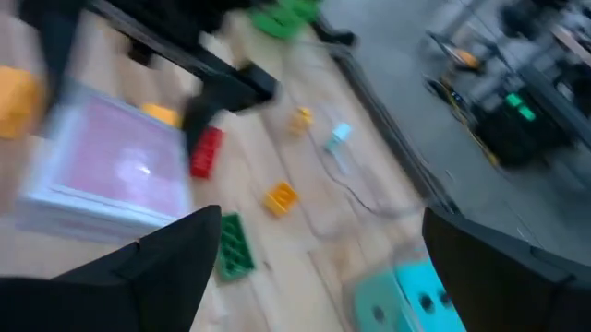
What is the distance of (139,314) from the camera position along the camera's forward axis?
0.061 meters

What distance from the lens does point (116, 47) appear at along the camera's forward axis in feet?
1.330

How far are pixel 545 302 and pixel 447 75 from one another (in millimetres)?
3588

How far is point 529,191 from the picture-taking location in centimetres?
259.0

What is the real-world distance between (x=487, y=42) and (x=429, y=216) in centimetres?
401.0

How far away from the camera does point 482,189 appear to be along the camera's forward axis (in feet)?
7.637

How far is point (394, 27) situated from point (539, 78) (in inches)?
59.88

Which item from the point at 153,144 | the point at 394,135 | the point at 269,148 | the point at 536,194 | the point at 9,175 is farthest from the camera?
the point at 536,194

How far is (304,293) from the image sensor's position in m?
0.329

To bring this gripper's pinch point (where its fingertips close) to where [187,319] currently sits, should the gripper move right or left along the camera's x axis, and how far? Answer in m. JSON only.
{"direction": "left", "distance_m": 0.040}

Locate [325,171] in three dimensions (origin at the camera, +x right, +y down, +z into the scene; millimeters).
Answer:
(43, 7, 442)

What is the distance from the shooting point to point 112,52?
1.303 feet

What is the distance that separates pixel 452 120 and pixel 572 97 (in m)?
1.021

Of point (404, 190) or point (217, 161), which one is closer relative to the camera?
point (217, 161)

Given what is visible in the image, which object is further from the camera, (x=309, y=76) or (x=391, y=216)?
(x=309, y=76)

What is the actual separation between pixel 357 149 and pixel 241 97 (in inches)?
12.50

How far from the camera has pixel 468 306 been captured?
0.272ft

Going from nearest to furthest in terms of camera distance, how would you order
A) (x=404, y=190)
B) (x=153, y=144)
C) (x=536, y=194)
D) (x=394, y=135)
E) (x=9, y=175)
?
(x=153, y=144), (x=9, y=175), (x=404, y=190), (x=394, y=135), (x=536, y=194)

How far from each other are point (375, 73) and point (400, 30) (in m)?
1.119

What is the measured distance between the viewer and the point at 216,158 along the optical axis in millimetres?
377

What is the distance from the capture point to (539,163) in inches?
114.11

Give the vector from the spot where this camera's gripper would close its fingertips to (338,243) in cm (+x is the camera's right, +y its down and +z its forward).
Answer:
(4.4, 7.9, 27.4)

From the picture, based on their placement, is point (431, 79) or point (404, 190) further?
point (431, 79)

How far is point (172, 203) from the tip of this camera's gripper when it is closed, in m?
0.081

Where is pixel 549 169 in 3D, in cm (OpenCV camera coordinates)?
(251.0, 2.3, 293.3)

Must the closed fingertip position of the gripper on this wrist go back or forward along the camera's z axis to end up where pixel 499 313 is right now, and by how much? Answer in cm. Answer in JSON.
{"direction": "back", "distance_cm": 3.7}

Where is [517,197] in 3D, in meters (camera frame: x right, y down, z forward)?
(1.832, 0.256, 2.455)
